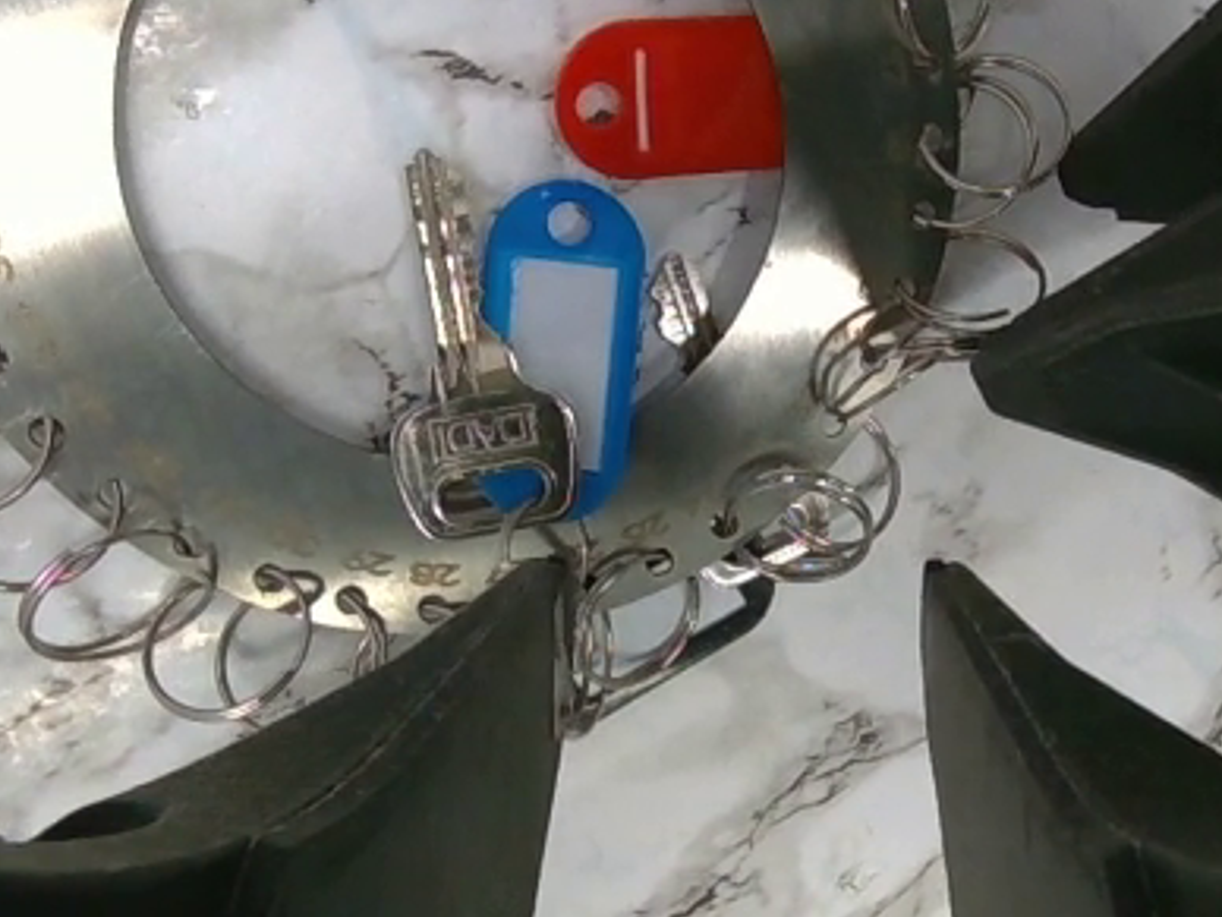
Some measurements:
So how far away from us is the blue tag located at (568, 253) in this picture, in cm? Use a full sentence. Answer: The blue tag located at (568, 253) appears at a camera distance of 17.4 cm.
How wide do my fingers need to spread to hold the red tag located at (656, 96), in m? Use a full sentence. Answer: The real-world width of the red tag located at (656, 96) is close to 0.021 m.
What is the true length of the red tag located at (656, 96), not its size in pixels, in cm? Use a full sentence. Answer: The longest side of the red tag located at (656, 96) is approximately 3.1 cm.
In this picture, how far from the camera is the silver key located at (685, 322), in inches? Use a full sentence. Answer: Seen from the camera, the silver key located at (685, 322) lies at a depth of 7.3 in.
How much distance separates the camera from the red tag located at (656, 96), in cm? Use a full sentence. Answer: The z-distance from the camera to the red tag located at (656, 96) is 17.1 cm.
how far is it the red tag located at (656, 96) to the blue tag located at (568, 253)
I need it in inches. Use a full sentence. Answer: The direct distance between the red tag located at (656, 96) and the blue tag located at (568, 253) works out to 1.0 in.
